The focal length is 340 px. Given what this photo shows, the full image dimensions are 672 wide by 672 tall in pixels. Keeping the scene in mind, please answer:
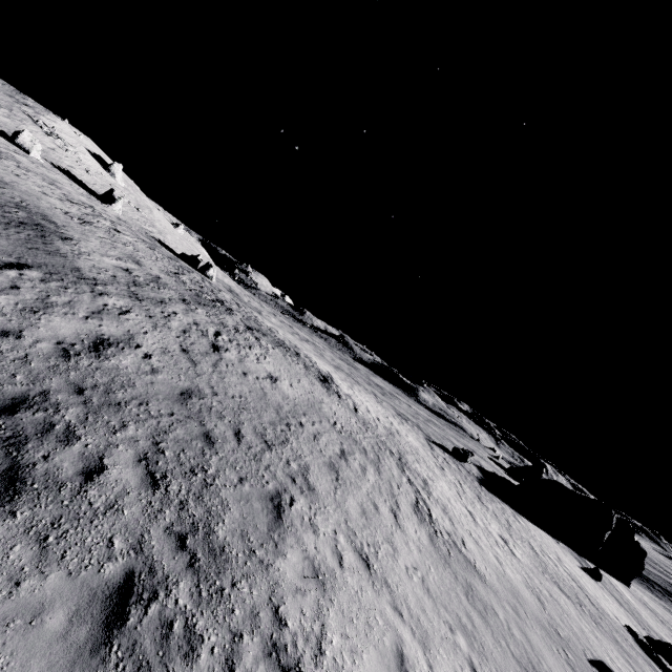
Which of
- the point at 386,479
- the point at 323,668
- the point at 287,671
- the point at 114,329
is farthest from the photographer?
the point at 386,479

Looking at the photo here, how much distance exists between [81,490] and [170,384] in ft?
14.6

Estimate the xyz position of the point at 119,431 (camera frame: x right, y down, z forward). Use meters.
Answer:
(-4.63, 2.03, 7.17)

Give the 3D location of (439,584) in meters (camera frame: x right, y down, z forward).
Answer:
(3.38, 8.11, 10.98)

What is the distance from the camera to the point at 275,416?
12656mm

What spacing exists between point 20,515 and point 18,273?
25.9 ft

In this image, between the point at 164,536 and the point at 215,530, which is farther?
the point at 215,530

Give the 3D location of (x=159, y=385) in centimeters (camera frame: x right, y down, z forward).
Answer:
(-497, 140, 944)

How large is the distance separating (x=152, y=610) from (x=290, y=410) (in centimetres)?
947

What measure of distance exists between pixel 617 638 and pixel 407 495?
1959cm

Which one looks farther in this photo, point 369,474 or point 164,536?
point 369,474

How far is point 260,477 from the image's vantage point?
8859 millimetres

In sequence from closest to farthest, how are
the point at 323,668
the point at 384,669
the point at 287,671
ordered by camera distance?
1. the point at 287,671
2. the point at 323,668
3. the point at 384,669

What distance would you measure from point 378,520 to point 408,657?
4.28 meters

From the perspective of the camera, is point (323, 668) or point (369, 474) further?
point (369, 474)

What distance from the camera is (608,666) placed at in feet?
52.1

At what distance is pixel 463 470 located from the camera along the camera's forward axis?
32094 mm

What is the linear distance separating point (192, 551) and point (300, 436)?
6870 millimetres

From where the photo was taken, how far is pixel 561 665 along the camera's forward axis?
12469 millimetres

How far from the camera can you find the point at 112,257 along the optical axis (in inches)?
657

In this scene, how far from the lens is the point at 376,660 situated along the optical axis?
6.56 metres

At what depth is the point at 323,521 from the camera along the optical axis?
29.8 feet

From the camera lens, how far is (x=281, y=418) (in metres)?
12.9
